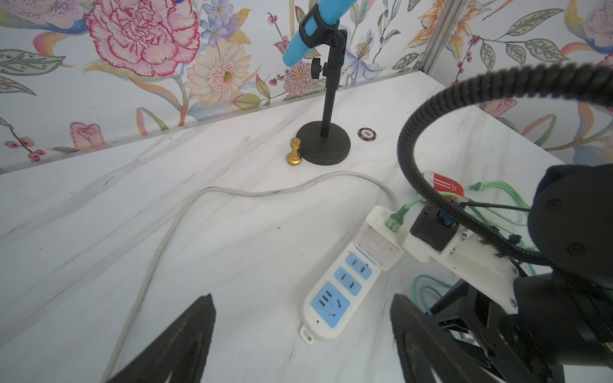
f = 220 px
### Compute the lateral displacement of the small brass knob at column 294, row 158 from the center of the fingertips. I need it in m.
Left: 0.016 meters.

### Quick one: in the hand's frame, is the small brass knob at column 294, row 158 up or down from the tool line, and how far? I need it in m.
Down: 0.048 meters.

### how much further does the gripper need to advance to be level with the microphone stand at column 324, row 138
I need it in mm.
~354 millimeters.

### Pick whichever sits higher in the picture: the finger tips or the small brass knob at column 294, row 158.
The small brass knob at column 294, row 158.

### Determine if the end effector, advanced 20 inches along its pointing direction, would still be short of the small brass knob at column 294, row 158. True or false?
False.

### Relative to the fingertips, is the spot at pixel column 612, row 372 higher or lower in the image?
Lower.

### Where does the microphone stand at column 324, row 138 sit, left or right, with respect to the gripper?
Right.

